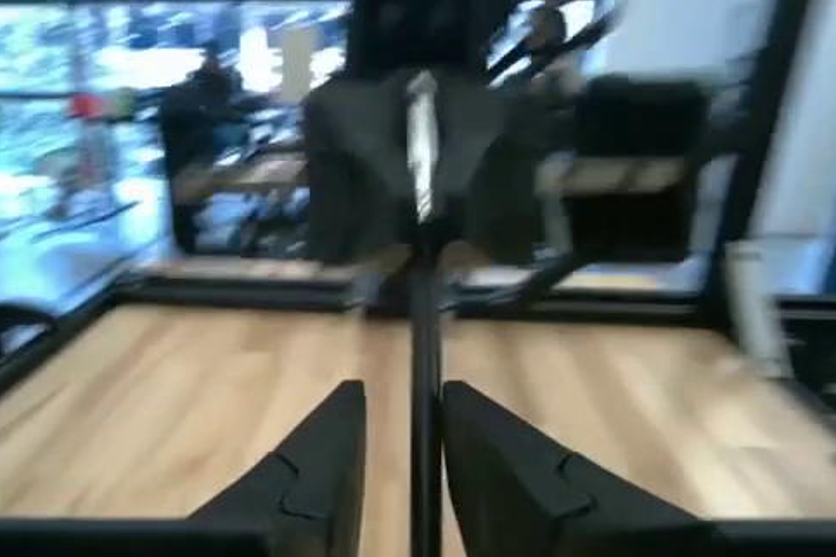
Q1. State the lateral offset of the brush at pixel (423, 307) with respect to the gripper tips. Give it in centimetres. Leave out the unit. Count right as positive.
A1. 0.4

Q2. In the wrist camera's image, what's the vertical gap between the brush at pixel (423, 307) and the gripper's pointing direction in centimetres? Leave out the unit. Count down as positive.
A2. -1.5

